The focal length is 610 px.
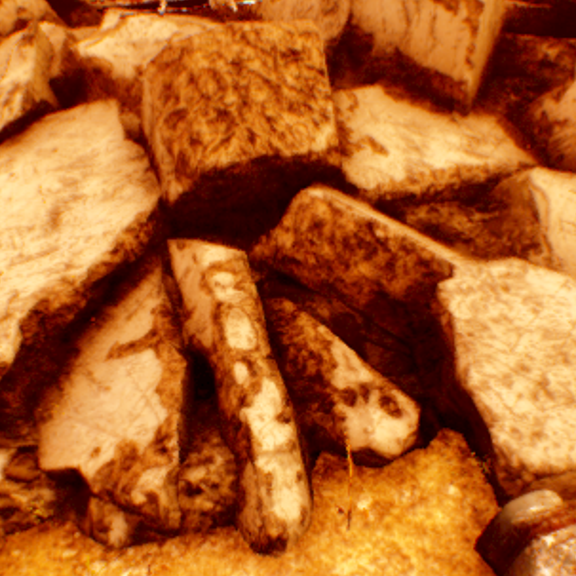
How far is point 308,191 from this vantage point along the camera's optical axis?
4.89 metres

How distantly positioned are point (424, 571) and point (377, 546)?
0.29 meters

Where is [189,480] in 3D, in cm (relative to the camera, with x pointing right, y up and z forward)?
(-62, -121, 366)

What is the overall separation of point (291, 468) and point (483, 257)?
9.90ft

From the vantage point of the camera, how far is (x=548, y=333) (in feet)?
13.3

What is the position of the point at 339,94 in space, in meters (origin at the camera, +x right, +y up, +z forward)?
(0.48, 1.83, 6.11)

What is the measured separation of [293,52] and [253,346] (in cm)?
267

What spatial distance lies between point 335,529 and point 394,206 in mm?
2982

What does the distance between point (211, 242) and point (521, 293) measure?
8.32ft

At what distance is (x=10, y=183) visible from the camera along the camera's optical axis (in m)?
5.92

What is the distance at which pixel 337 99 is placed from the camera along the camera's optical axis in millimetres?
6040

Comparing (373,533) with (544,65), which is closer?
(373,533)

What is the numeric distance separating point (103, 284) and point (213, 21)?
4.12m

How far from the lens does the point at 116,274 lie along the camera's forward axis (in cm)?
501

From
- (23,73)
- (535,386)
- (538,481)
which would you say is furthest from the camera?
(23,73)

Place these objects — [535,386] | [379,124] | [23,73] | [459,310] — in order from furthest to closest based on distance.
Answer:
[23,73] → [379,124] → [459,310] → [535,386]

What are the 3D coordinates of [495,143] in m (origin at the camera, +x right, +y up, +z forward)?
(2.05, 1.40, 6.32)

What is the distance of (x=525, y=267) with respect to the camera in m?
4.52

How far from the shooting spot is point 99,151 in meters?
6.08

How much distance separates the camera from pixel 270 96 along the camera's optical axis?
203 inches

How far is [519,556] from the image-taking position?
3001mm

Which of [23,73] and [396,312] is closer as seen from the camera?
[396,312]
